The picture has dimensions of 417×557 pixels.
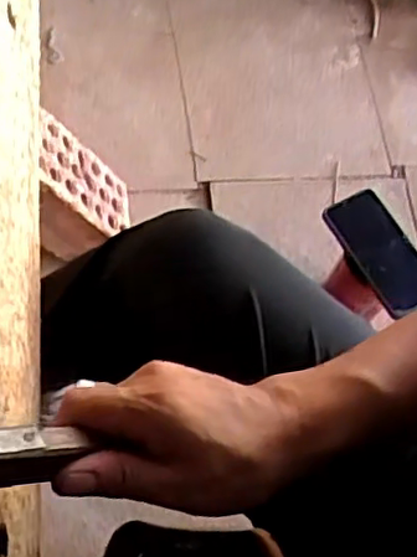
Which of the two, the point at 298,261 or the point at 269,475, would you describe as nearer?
the point at 269,475

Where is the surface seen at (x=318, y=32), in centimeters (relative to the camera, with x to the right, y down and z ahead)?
(17.5, -39.3, 125.6)

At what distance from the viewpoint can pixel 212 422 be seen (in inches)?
14.56

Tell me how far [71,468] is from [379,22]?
1.107m

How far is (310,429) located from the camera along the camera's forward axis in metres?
0.399

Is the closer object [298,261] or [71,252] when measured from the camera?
[71,252]

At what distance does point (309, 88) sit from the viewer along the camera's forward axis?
1.213 m

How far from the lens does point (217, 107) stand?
3.885 feet

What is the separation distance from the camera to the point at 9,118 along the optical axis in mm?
539

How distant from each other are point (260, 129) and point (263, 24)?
8.00 inches

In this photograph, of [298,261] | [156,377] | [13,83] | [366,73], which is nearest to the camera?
[156,377]

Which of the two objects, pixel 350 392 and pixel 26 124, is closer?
pixel 350 392

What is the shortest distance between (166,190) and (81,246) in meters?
0.192

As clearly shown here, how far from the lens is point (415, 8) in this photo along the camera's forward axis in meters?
1.315

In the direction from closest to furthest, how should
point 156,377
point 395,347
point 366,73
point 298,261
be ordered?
point 156,377
point 395,347
point 298,261
point 366,73

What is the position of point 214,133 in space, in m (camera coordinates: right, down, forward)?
(0.008, -0.218, 1.165)

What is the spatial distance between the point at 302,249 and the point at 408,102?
0.329 metres

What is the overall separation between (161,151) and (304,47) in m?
0.307

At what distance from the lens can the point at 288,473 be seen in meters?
0.389

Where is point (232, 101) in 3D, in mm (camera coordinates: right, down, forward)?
(37, -272, 1192)

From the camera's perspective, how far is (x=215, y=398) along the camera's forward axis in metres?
0.383

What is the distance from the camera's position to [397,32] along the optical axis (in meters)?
1.263

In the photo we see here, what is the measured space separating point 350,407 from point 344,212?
0.556 meters
